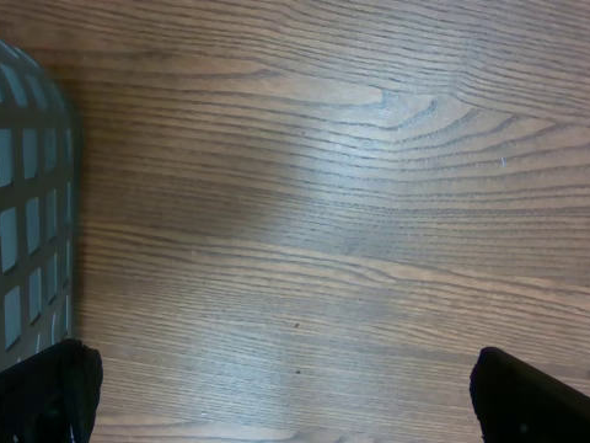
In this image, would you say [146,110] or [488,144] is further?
[488,144]

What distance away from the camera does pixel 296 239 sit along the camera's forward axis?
29.8 cm

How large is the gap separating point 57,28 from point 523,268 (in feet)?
1.236

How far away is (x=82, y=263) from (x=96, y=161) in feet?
0.255

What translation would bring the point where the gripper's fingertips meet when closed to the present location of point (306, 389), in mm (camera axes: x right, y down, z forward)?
(14, 105, 236)

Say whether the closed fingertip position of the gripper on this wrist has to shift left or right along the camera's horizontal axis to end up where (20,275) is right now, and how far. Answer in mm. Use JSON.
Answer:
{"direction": "left", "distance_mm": 128}

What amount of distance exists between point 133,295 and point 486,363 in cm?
26.9

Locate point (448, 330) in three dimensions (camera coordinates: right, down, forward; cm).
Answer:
(12.4, 8.8, 32.6)

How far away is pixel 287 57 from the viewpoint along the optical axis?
26.7cm

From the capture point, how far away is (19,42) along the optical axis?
25.3 cm

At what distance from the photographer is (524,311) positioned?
0.327m

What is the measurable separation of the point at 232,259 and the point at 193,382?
4.39 inches

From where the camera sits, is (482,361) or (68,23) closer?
(482,361)

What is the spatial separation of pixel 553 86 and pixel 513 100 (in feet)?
0.098

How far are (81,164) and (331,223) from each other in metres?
0.183

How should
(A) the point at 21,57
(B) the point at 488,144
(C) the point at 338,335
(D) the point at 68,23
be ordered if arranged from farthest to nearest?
(C) the point at 338,335 → (B) the point at 488,144 → (D) the point at 68,23 → (A) the point at 21,57

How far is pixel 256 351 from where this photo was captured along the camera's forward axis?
1.046ft

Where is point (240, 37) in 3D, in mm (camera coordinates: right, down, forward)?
(-36, -121, 262)

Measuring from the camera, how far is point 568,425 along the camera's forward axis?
66 mm

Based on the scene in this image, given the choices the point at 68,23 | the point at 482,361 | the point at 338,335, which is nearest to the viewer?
the point at 482,361

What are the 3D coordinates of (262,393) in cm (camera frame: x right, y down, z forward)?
(-2.7, 14.2, 32.9)

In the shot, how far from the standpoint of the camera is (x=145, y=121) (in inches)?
10.64

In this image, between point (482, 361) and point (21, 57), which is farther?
point (21, 57)

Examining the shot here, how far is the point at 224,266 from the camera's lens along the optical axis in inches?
11.79

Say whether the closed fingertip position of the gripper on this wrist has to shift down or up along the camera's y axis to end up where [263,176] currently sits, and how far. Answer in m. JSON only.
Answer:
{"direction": "up", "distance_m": 0.066}

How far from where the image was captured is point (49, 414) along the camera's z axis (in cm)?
8.0

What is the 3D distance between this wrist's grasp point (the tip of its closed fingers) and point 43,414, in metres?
0.050
